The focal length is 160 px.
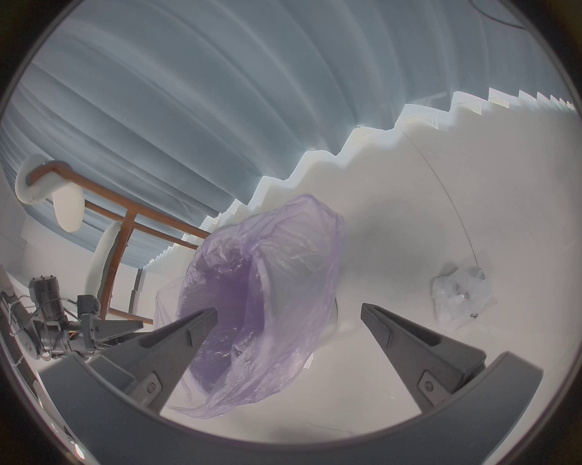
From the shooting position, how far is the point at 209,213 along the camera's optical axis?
0.699 meters

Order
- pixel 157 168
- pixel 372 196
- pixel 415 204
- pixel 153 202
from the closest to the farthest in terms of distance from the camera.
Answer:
1. pixel 415 204
2. pixel 372 196
3. pixel 157 168
4. pixel 153 202

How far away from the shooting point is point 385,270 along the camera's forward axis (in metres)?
0.282

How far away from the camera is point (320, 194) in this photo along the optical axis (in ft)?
1.486

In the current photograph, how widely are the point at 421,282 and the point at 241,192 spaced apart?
60.6cm

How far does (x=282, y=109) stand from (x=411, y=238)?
47.5cm

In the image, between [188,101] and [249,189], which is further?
[249,189]

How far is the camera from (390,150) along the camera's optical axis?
0.366 meters

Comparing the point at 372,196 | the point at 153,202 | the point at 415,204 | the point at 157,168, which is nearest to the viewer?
the point at 415,204

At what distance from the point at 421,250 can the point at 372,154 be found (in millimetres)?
303

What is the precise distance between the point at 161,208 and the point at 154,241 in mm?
702

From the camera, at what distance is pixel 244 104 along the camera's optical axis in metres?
0.332

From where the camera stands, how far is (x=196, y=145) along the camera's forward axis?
41.2 cm

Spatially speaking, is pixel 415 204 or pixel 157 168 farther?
pixel 157 168

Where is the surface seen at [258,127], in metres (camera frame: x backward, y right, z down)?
(-0.387, -0.090, -0.298)

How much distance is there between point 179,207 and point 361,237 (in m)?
0.793

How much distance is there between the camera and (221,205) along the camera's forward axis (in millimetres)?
687

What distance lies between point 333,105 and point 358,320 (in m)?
0.510

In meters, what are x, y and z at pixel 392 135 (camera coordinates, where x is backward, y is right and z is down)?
(-0.374, 0.310, -0.294)

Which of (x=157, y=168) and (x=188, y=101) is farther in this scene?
(x=157, y=168)

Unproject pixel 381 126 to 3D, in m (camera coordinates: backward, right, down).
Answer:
(-0.371, 0.273, -0.316)

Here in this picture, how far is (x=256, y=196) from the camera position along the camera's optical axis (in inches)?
25.34

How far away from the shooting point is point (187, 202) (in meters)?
0.610
